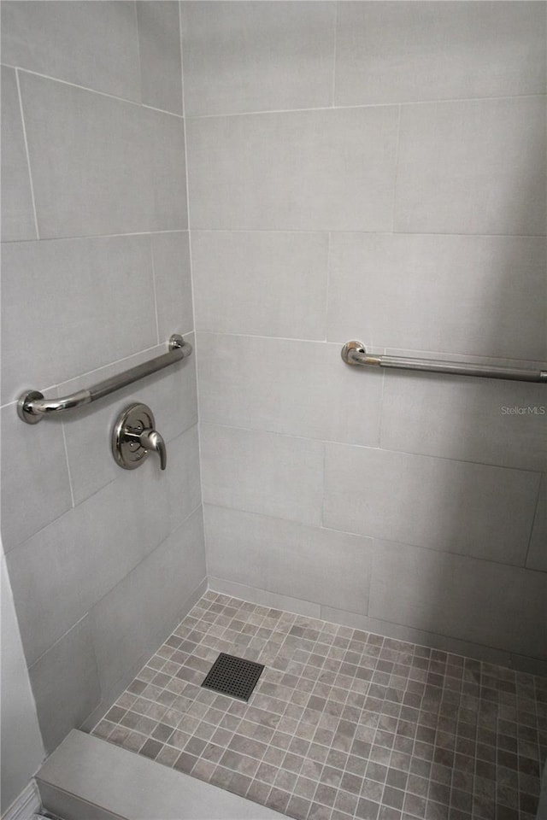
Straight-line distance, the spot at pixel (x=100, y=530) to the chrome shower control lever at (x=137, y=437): 0.25 m.
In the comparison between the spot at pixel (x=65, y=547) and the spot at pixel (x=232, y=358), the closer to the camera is the spot at pixel (x=65, y=547).
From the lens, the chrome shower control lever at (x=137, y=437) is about 1.78 m away.
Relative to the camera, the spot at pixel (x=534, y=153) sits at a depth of 1.61 m.
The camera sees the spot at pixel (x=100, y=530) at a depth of 1.75 m.
